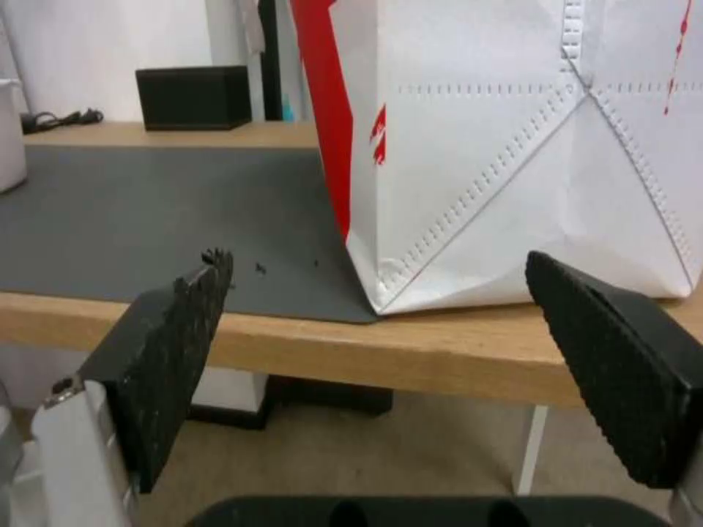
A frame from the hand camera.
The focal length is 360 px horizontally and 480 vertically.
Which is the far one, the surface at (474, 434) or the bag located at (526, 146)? surface at (474, 434)
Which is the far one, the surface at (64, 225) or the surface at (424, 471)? surface at (424, 471)
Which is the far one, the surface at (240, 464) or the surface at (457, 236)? surface at (240, 464)
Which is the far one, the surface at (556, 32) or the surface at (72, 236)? surface at (72, 236)
